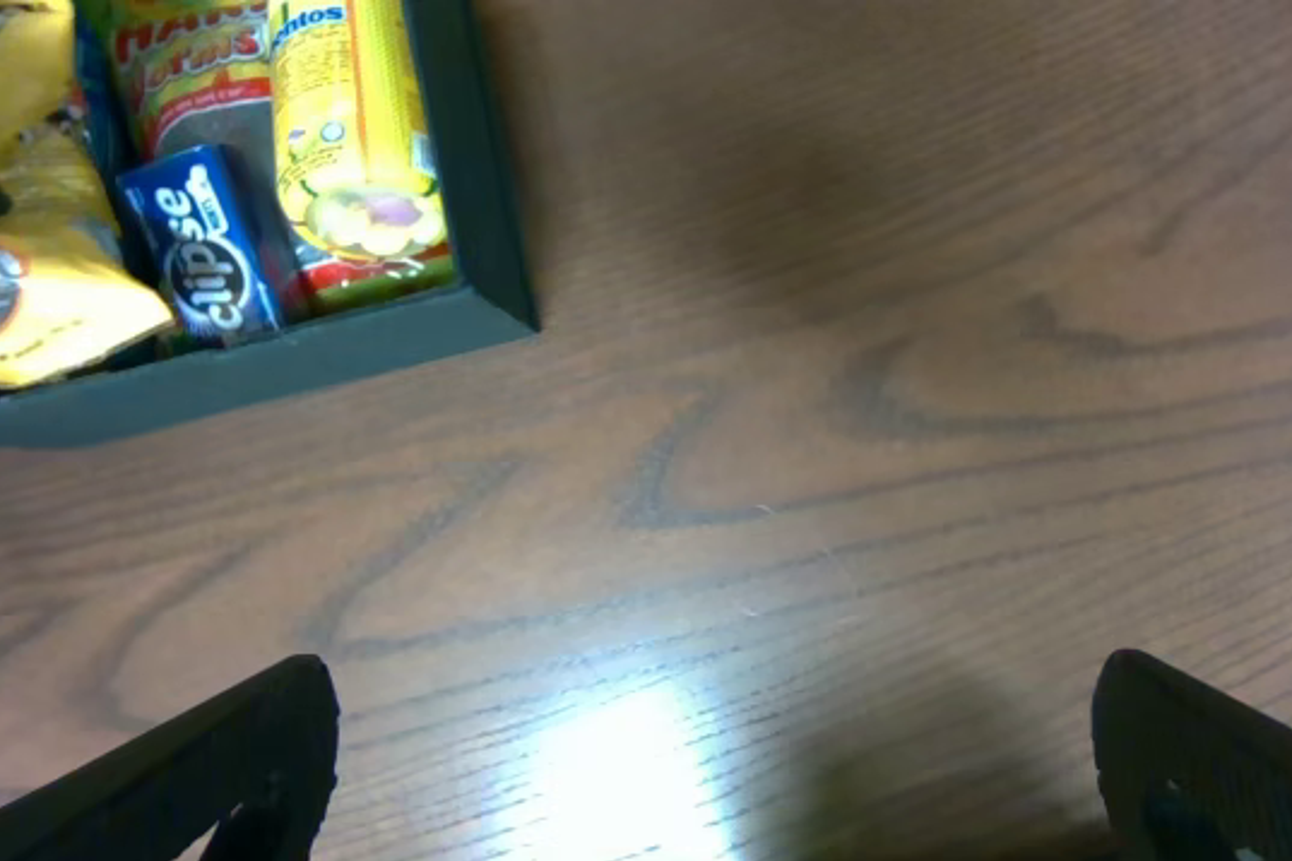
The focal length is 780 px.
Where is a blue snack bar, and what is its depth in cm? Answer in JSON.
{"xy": [222, 287], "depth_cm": 27.0}
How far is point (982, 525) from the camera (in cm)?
30.1
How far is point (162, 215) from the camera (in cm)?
26.6
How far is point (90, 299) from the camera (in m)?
0.24
